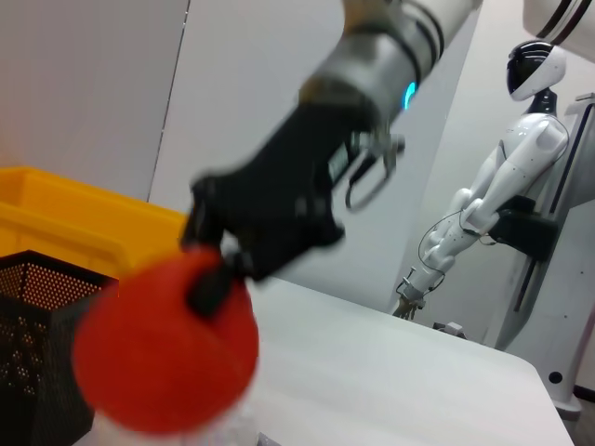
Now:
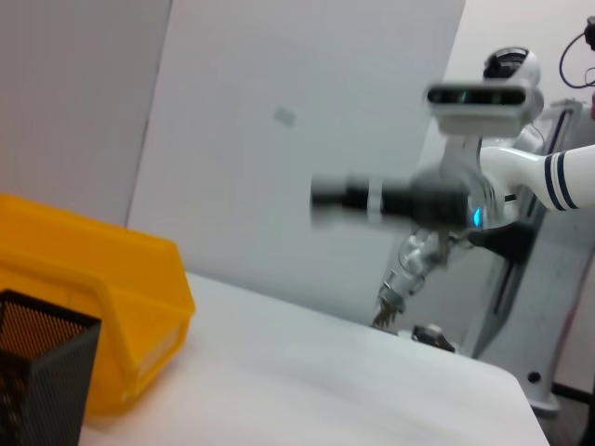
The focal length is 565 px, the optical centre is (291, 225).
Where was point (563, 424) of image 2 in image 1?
[586, 426]
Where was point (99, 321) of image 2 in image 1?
[115, 281]
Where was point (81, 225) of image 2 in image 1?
[102, 198]
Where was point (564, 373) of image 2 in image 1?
[587, 377]
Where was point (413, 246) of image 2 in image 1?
[433, 242]
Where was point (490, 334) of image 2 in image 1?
[511, 332]
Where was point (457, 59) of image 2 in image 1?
[482, 54]
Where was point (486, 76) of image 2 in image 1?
[511, 71]
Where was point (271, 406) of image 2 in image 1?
[285, 379]
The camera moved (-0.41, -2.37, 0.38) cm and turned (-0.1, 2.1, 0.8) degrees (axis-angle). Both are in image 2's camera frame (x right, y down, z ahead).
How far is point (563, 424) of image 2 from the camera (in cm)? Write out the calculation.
Same point in image 1: (586, 426)
Lens distortion: small
Corrected for the turn = (586, 426) rotated by (0.1, -2.1, -0.8) degrees = (563, 417)
Disparity in y = 417 - 424 = -7 px, too small to triangulate
Depth by eye ≈ 225.9 cm
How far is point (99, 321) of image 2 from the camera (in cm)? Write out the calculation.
Same point in image 1: (115, 281)
Lens distortion: small
Corrected for the turn = (115, 281) rotated by (0.1, -2.1, -0.8) degrees = (93, 283)
Disparity in y = 283 - 321 = -38 px
Pixels from centre = 283 - 225 = 58 px
Depth = (focal length · move down - pixels from centre · move ahead) / disparity = (565 · (-2.37) - 58 · 0.38) / (-38) = (-1339.05 - 22.04) / (-38) = -1361.09 / (-38) = 35.8 cm
